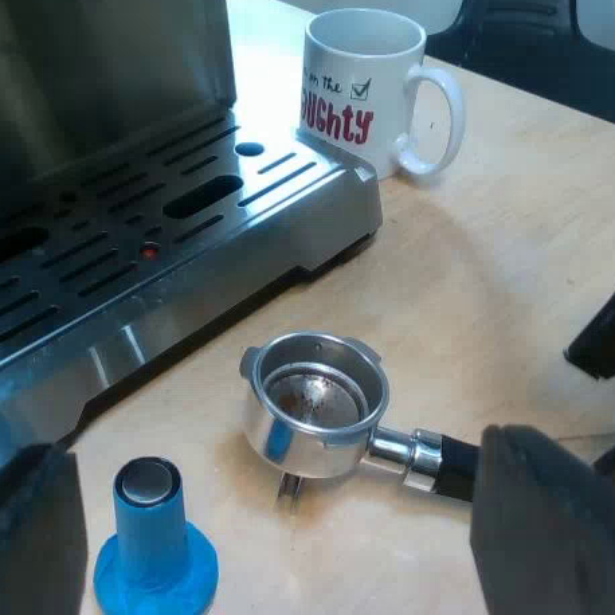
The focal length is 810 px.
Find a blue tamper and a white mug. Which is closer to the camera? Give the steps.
Blue tamper: at (156, 567), depth ≈ 31.1 cm
White mug: at (364, 71), depth ≈ 52.6 cm
Comparison: 31.1 < 52.6
Closer to the camera: blue tamper
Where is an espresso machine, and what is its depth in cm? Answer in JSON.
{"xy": [49, 195], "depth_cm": 46.0}
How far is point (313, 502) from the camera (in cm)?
37.6
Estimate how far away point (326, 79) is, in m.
0.54
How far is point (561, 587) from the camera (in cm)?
9.2
